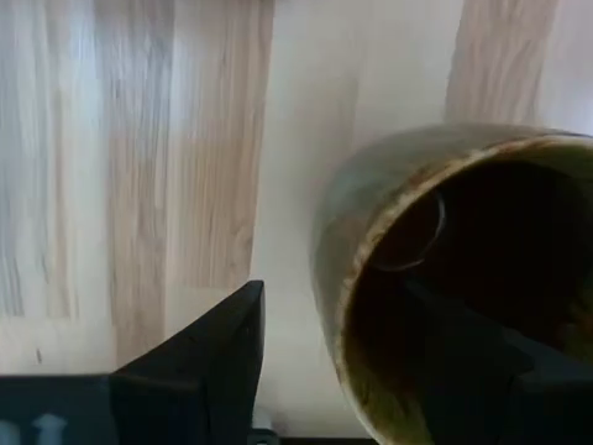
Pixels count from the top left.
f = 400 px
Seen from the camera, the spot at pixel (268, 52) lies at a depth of 18.0cm.
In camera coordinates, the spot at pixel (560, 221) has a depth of 14.5cm.
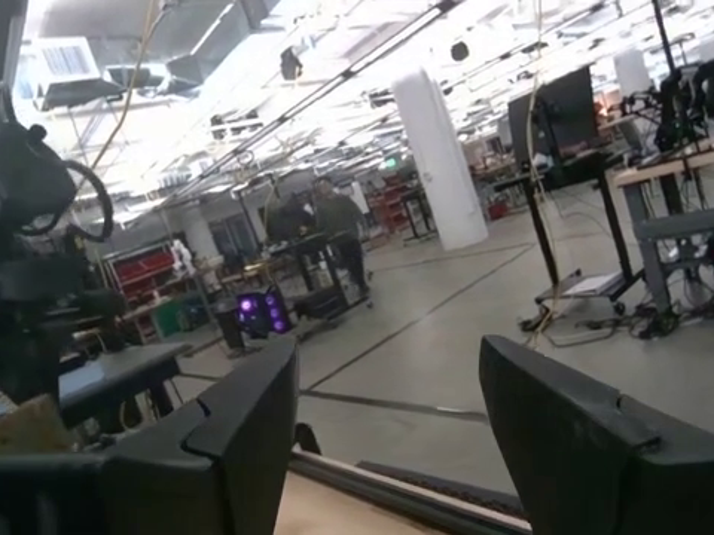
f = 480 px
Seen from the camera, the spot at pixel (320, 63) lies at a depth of 490.5cm.
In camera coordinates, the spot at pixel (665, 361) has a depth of 218.8cm.
